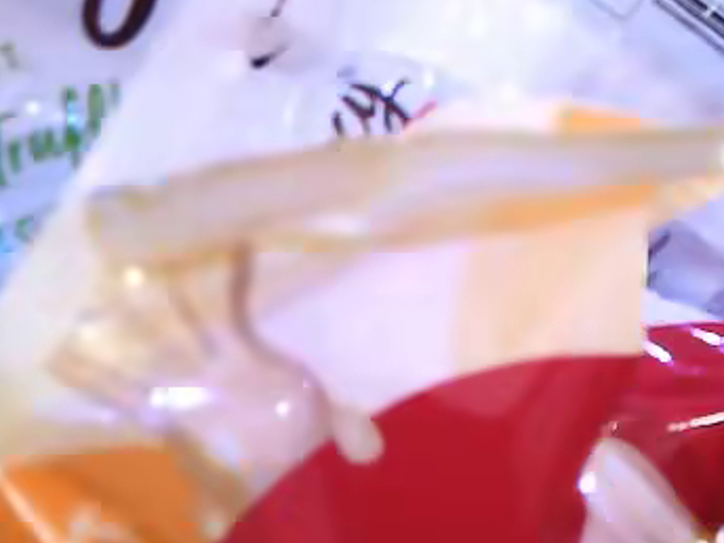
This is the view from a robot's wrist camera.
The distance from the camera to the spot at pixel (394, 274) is 9.5 cm.
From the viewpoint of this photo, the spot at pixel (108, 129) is 11.2 cm away.
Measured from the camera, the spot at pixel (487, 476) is 9.5 cm away.
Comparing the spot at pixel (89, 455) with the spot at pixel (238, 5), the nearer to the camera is the spot at pixel (89, 455).
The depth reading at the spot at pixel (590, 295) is 10.0 cm.
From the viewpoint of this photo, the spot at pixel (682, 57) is 14.1 cm away.
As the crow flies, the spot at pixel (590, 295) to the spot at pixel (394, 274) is 2.2 cm.
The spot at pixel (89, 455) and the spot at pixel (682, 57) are 10.2 cm apart.
